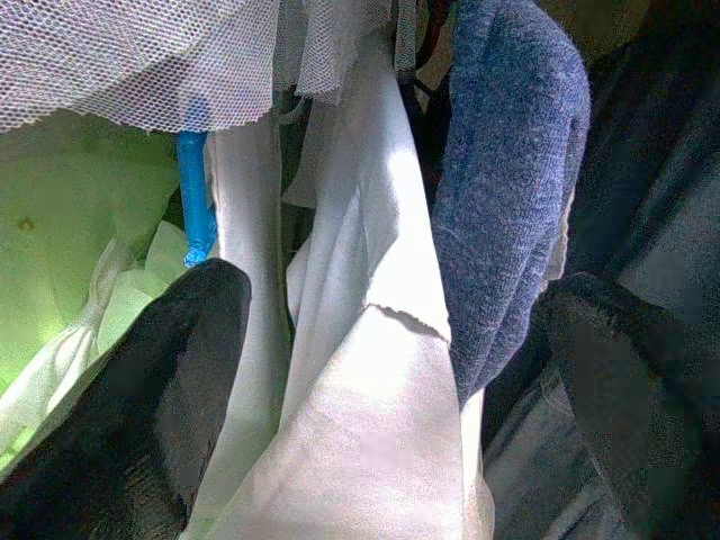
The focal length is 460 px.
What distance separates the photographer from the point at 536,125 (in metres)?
0.108

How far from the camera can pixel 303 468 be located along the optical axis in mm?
107

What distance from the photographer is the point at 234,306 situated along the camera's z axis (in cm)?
9.5

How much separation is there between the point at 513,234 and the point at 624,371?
47 mm

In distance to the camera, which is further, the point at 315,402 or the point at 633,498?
the point at 315,402

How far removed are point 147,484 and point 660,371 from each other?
72 mm

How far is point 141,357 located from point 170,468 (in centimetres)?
1.7

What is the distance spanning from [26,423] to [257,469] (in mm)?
257

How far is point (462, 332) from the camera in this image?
0.404ft

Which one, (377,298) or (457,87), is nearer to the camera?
(377,298)

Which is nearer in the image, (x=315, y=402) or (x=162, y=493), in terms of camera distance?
(x=162, y=493)

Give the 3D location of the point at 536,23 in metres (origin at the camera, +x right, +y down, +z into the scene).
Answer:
(0.044, -0.061, 0.113)

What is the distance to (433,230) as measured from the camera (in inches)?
5.15

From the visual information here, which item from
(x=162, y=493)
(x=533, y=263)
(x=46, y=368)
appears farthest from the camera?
(x=46, y=368)

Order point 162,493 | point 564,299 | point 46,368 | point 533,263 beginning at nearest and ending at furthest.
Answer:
1. point 162,493
2. point 564,299
3. point 533,263
4. point 46,368

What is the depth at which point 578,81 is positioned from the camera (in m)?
0.108

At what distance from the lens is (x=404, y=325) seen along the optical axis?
10.7 centimetres

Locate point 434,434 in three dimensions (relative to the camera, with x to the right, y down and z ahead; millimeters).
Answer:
(18, 39, 106)

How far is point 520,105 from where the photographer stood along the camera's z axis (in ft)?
0.366

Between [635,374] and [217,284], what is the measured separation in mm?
72

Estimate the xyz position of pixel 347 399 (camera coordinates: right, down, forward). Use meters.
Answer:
(-0.003, 0.030, 0.105)

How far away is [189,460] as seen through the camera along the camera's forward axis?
0.073 m

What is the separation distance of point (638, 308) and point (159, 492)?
0.264 ft
